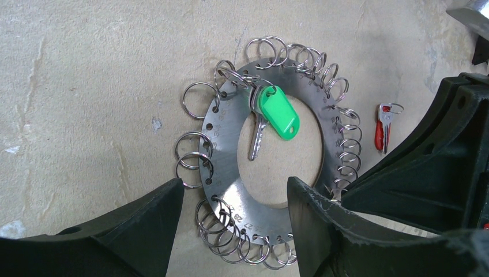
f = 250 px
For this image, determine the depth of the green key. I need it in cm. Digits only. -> 17.7
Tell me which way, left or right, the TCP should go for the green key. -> right
